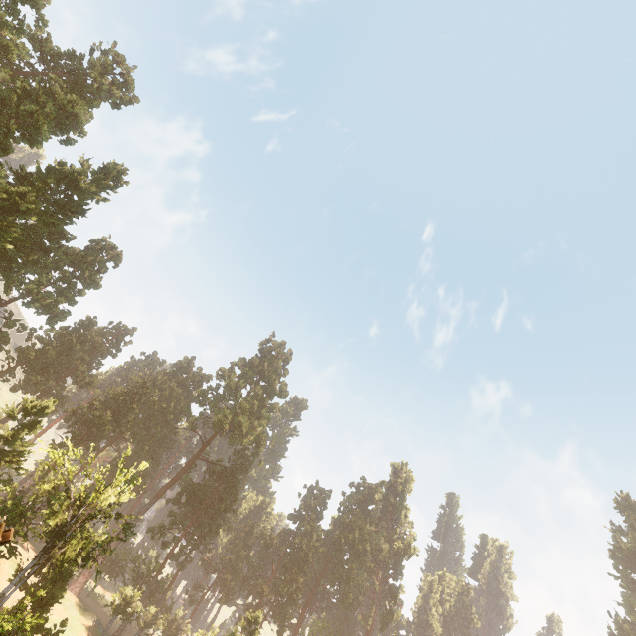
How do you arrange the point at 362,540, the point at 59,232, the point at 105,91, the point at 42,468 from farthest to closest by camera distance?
the point at 362,540 > the point at 105,91 > the point at 59,232 > the point at 42,468

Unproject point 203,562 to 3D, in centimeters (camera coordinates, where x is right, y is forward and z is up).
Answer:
(-2240, 6206, -4781)

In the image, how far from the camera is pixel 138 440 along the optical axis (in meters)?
58.7

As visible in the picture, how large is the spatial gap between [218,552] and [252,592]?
1574cm

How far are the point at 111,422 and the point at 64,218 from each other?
3286 centimetres

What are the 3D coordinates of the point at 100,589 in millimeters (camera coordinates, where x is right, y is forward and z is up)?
(-40670, 59562, -50907)

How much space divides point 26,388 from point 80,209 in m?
36.2

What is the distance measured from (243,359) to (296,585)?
4409 cm

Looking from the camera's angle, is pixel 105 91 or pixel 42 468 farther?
pixel 105 91

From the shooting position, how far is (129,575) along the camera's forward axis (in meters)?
66.8

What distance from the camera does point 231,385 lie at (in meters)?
63.4

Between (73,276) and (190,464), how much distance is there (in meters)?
37.6

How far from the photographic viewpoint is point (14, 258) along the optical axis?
3691cm

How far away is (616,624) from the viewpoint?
62.8 meters

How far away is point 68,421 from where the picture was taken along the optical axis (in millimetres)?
49438

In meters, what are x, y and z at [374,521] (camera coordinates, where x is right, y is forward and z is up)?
(13.53, 76.62, -48.97)

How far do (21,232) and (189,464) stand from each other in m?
44.8

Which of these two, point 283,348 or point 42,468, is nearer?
point 42,468

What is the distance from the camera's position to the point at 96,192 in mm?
39531

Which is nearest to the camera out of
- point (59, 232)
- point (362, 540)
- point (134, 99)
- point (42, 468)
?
point (42, 468)

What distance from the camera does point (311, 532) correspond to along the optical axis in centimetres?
6825

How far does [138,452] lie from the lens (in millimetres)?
58156

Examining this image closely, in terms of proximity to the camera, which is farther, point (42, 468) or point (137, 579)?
point (137, 579)
